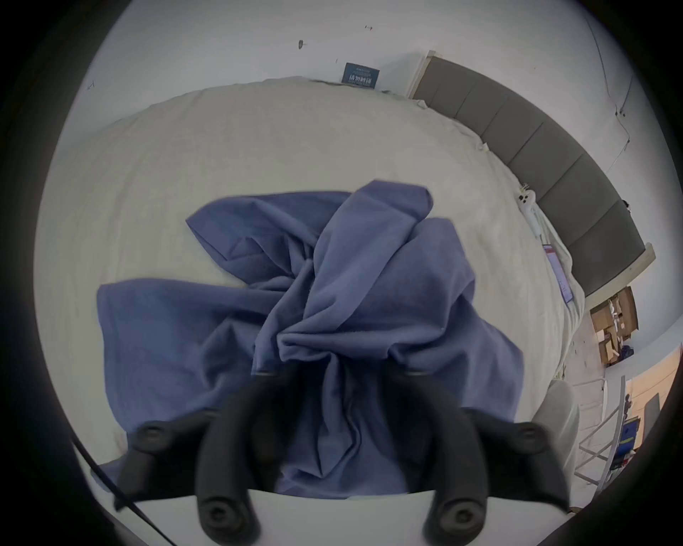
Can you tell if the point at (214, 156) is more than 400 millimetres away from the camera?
No
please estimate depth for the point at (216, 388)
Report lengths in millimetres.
106 millimetres
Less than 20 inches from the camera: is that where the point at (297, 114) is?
Yes
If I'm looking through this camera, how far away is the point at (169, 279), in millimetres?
127 millimetres
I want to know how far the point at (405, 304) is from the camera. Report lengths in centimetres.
12 centimetres
